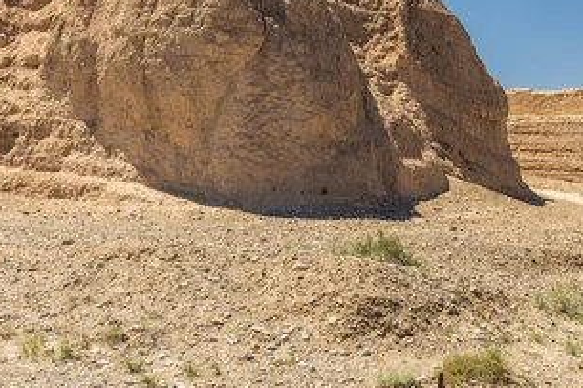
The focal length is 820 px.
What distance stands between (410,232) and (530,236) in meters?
2.43

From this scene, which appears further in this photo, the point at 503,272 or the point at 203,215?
the point at 203,215

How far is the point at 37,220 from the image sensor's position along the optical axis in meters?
12.8

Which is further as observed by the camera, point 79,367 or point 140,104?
point 140,104

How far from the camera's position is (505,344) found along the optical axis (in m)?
8.12

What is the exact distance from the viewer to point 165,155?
14410mm

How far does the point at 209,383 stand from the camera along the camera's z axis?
270 inches

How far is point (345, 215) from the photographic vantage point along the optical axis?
14.3 m

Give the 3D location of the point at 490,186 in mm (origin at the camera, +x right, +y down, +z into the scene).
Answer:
(4741, -177, 19233)

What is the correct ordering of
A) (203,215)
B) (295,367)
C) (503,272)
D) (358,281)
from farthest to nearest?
(203,215), (503,272), (358,281), (295,367)

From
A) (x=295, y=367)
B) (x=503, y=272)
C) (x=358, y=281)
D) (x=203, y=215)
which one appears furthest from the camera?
(x=203, y=215)

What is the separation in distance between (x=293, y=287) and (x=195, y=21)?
272 inches

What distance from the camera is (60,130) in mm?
15027

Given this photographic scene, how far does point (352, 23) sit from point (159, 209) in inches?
326

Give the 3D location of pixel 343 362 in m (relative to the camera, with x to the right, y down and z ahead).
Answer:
(0.47, 1.50, 7.37)

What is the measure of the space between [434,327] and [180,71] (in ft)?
24.9

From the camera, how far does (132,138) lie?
1456 cm

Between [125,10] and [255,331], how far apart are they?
8567 mm

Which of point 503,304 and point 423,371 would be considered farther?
point 503,304

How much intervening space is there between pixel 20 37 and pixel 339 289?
10.6 meters

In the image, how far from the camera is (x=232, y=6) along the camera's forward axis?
46.4 feet

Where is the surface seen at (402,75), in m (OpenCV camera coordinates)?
(2.60, -2.78, 18.97)

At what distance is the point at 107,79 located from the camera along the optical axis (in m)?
14.7
